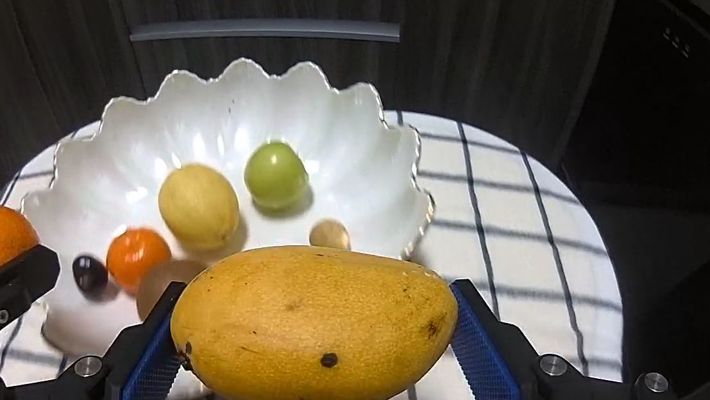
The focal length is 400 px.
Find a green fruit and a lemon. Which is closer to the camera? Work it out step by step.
Green fruit: pixel (275, 172), depth ≈ 27.8 cm
Lemon: pixel (197, 198), depth ≈ 25.1 cm
Compare the depths: 25.1 < 27.8
Closer: lemon
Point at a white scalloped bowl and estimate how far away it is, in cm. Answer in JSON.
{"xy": [361, 163], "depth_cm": 30.4}
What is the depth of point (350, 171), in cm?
31.0
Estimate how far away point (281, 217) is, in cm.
30.1
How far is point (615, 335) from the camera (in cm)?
21.2
